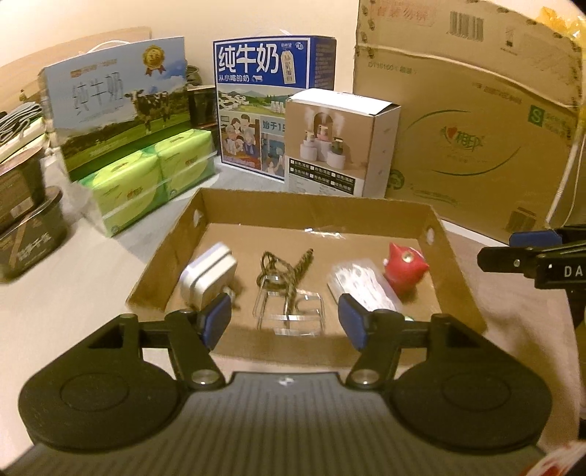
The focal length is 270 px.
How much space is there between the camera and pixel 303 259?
1.060 feet

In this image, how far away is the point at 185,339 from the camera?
7.9cm

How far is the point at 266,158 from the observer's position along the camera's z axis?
519 mm

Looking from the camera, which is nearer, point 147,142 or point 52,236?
point 52,236

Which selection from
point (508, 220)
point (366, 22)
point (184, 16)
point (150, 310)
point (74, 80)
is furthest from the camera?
point (184, 16)

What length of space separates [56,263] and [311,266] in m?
0.402

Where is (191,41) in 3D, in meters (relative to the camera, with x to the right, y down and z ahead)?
(-0.507, -1.024, 1.144)

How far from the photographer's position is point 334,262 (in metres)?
0.348

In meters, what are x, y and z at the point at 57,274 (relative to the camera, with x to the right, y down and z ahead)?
(-0.349, 0.064, 0.306)

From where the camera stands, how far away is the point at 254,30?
96.3 centimetres

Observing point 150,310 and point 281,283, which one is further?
point 281,283

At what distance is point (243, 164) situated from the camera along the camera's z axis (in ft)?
1.834

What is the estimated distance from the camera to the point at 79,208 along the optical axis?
41.5 centimetres

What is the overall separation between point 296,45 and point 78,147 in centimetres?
38.0

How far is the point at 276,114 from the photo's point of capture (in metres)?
0.451

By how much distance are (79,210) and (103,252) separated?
160 mm

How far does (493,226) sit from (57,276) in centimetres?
71.7

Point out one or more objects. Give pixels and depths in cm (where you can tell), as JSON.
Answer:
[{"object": "clear acrylic stand", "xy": [293, 311]}, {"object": "cardboard tray", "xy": [314, 203], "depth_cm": 36.7}, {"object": "worktop", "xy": [73, 293], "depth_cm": 28.3}]
